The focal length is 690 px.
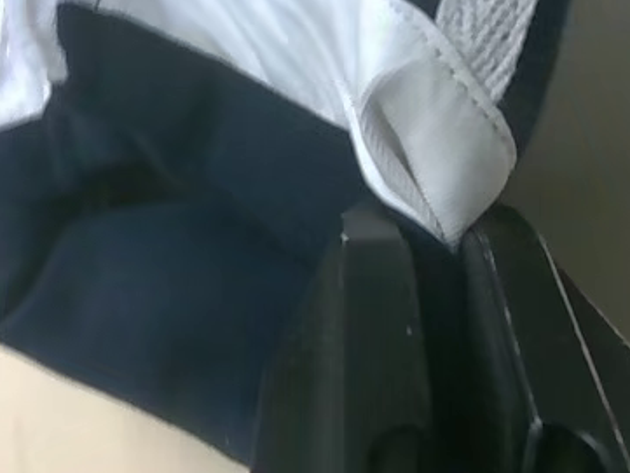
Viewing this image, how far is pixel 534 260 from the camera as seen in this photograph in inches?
2.77

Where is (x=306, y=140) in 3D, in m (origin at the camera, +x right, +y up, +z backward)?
(-0.001, 0.015, -0.107)

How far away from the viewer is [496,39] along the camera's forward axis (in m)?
0.072

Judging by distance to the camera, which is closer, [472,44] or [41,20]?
[472,44]

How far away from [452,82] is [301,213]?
4.1 centimetres

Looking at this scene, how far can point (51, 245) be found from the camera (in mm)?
141

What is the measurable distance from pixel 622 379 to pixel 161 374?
8.4 cm

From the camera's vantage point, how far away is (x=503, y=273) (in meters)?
0.069

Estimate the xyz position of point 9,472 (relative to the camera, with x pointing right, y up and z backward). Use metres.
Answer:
(-0.101, -0.078, -0.240)

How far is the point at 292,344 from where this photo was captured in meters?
0.067

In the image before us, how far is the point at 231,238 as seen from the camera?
12.0 cm

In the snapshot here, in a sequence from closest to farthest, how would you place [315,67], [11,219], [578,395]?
[578,395], [315,67], [11,219]

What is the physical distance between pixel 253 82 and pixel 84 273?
51mm

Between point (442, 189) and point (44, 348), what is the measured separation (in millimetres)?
97

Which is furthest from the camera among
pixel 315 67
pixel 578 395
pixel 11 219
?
pixel 11 219

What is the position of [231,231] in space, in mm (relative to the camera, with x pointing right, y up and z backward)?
(-14, 1, -121)

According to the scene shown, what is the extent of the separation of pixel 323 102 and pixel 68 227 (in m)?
0.066

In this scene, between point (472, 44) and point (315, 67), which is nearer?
point (472, 44)

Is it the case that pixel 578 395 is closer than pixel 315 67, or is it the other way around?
pixel 578 395

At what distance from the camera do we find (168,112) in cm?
12.6

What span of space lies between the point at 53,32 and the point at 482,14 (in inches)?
4.11

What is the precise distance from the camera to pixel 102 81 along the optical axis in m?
0.133

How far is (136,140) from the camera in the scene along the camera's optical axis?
13.3 cm
